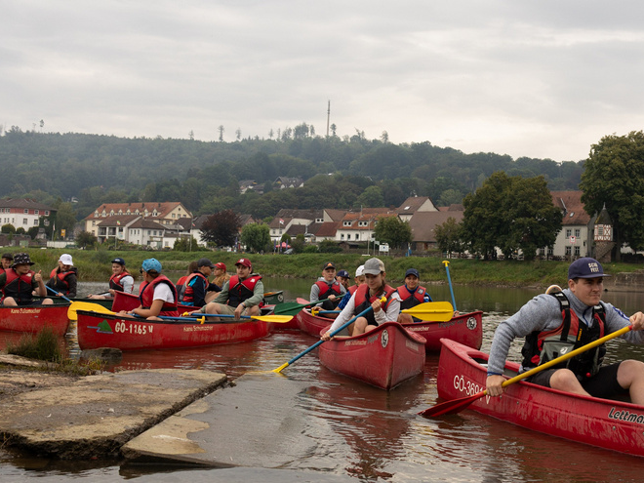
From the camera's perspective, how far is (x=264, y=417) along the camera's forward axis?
7.50 m

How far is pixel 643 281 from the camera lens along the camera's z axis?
166ft

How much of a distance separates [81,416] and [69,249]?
78.1 meters

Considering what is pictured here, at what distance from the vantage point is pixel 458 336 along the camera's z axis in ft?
45.2

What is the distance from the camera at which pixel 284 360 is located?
1311cm

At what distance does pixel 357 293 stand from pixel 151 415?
4.80m

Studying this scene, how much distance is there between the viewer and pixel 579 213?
70782mm

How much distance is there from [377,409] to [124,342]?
19.7 feet

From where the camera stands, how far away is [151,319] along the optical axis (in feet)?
42.1

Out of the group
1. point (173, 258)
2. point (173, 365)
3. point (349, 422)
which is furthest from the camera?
point (173, 258)

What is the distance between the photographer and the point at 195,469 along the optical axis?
5468 millimetres

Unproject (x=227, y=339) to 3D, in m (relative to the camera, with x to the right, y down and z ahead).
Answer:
(-2.08, 2.15, 14.66)

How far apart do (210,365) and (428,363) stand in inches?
172

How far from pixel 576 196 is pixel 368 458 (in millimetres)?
74612

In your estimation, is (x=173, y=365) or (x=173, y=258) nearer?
(x=173, y=365)

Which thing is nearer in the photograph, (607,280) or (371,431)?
(371,431)

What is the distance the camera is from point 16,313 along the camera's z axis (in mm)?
14154

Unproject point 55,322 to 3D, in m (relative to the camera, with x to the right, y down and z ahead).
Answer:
(-5.68, 1.73, 14.19)

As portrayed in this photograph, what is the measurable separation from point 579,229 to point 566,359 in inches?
2650

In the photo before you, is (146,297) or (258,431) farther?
(146,297)

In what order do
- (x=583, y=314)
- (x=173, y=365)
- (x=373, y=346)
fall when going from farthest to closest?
1. (x=173, y=365)
2. (x=373, y=346)
3. (x=583, y=314)

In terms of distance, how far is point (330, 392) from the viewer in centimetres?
965

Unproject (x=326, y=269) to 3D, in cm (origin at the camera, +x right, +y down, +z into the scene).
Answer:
(12, 74, 1739)
